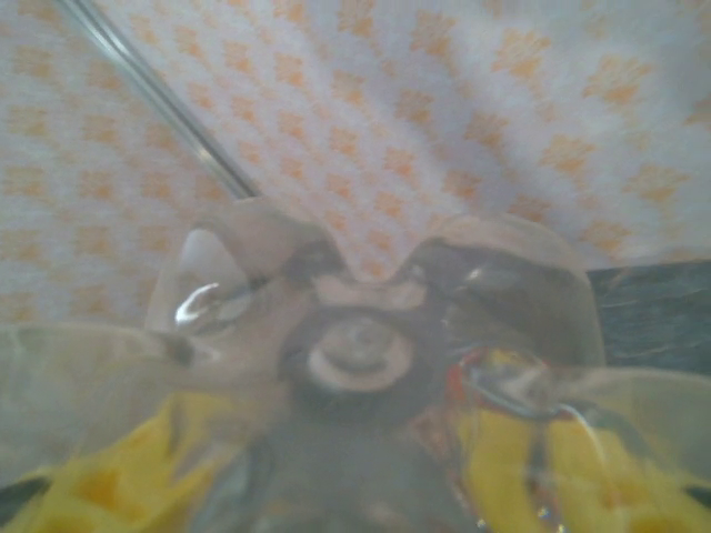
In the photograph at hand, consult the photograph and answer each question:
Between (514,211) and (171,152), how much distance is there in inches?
23.56

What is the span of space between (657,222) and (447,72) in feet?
0.956

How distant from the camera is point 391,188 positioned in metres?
0.667

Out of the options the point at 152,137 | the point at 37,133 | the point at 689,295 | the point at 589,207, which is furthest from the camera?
the point at 152,137

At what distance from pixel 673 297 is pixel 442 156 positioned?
1.016 feet

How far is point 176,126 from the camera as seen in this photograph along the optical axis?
78.6cm

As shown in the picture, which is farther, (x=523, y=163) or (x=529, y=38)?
(x=523, y=163)

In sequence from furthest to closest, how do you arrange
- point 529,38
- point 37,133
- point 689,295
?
point 37,133
point 689,295
point 529,38

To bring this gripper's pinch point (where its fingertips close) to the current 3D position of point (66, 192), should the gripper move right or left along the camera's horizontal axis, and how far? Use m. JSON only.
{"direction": "left", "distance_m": 0.458}

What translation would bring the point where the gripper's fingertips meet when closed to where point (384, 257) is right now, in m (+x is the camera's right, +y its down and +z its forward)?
(0.046, -0.046, 0.714)

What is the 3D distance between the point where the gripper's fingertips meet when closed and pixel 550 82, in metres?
0.451

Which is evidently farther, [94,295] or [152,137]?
[152,137]

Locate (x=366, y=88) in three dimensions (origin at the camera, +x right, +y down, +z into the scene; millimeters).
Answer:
(8, -225, 557)

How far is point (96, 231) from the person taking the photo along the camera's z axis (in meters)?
0.691

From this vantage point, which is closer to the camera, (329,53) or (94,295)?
(329,53)

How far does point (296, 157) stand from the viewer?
73.0cm

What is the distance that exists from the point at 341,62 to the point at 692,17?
1.173 ft

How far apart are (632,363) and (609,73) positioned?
284mm

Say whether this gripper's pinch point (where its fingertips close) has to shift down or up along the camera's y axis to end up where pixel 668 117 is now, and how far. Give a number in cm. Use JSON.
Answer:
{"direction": "up", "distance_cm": 17.3}

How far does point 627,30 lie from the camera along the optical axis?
37.5 cm

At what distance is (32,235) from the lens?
63.6 cm

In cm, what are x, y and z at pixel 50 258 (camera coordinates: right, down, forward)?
(-46.5, -0.7, 64.7)

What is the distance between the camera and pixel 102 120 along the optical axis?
0.715 metres

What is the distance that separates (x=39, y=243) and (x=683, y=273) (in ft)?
2.790

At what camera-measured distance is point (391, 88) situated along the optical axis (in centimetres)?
53.8

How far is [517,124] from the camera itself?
490 millimetres

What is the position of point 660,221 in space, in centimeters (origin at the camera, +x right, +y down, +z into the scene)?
(33.8, -4.6, 48.3)
